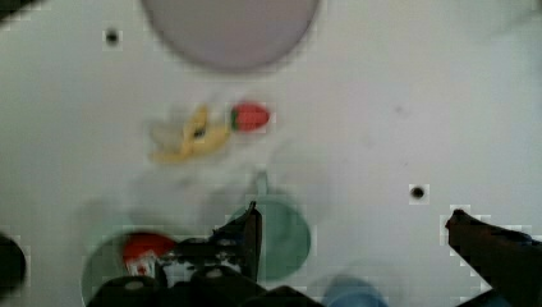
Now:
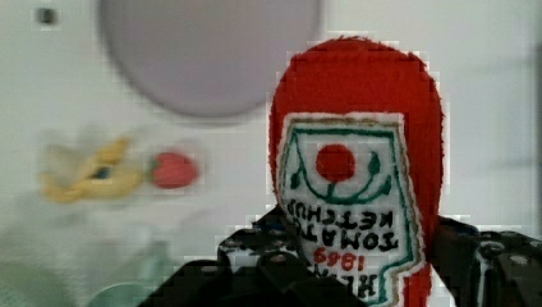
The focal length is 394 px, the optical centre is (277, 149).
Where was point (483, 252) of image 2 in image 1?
on the gripper
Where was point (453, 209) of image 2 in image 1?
[391, 243]
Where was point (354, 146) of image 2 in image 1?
out of view
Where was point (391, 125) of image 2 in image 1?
out of view
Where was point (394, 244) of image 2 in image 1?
out of view
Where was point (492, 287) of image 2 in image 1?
on the gripper
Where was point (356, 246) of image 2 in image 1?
out of view
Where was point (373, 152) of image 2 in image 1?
out of view
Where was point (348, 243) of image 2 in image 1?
out of view
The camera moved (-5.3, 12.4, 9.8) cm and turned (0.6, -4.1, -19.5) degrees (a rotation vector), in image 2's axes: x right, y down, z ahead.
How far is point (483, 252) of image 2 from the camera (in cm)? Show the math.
In image 1: it moves with the camera, so can't triangulate
Depth by eye ≈ 11.9 cm
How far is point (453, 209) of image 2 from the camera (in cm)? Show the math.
In image 1: (391, 243)
Lens distortion: small
Without the rotation = (391, 243) rotated by (-0.6, 4.1, 19.5) degrees = (382, 288)
Disparity in y = 288 − 209 = 79 px
Pixels from centre = 288 − 149 = 139 px
Depth = (focal length × move down − pixels from centre × move ahead) ÷ disparity = (394 × 12.4 − 139 × 9.8) ÷ 79 = (4885.6 − 1362.2) ÷ 79 = 3523.4 ÷ 79 = 44.6 cm
